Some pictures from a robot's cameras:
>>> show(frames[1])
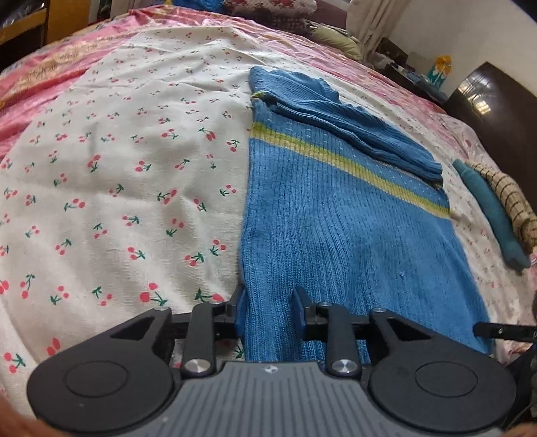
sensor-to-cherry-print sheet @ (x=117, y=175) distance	171 mm
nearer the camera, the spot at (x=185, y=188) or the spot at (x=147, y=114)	the spot at (x=185, y=188)
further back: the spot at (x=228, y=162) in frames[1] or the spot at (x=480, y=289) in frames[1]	the spot at (x=480, y=289) in frames[1]
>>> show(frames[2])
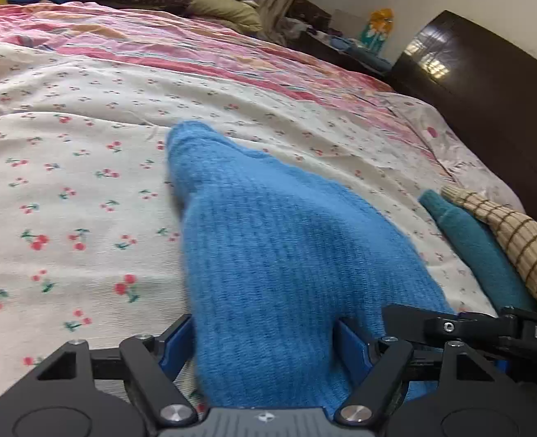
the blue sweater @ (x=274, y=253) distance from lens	142 mm
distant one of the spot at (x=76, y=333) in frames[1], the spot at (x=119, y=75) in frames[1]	the spot at (x=119, y=75) in frames[1]
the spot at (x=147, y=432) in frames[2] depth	48 mm
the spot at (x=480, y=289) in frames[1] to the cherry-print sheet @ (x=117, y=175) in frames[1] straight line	464 mm
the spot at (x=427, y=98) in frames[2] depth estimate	1219 mm
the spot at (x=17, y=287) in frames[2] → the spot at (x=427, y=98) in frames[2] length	1532 mm
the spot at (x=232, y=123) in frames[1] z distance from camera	242 mm
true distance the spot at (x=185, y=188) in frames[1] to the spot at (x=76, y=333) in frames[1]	126 mm
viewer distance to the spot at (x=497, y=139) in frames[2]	943 mm
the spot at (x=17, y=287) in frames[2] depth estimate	116 mm
